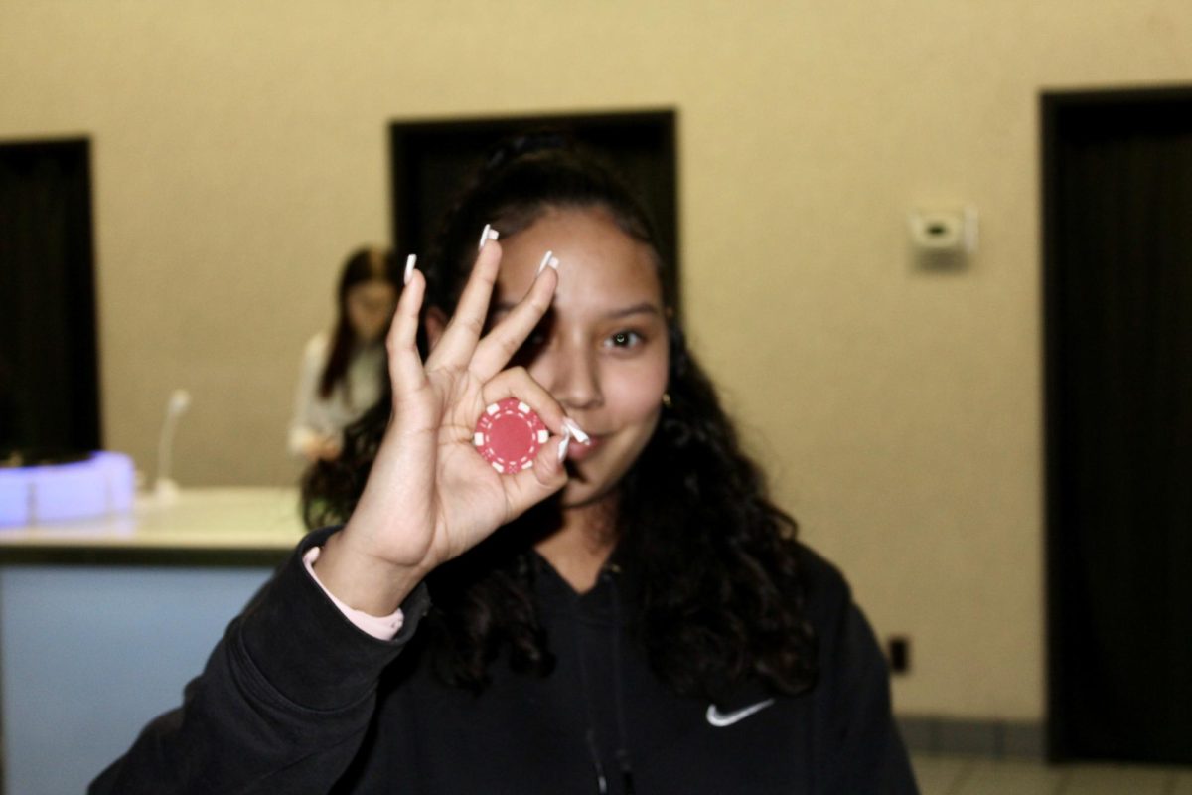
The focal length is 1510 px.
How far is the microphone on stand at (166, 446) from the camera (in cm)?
525.0
